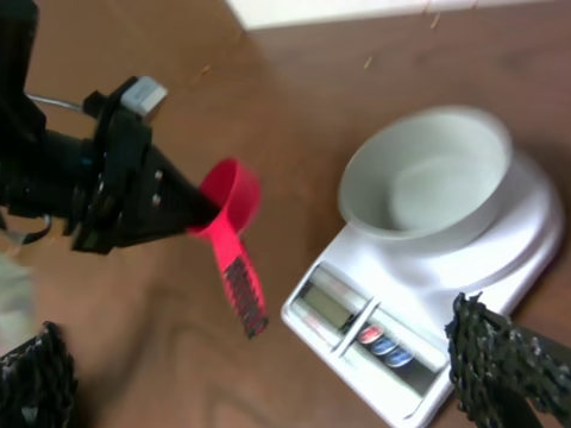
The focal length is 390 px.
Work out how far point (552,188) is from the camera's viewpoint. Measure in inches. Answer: 12.7 inches
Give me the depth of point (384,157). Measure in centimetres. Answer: 34.6 centimetres
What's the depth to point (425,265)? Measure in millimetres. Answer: 298 millimetres
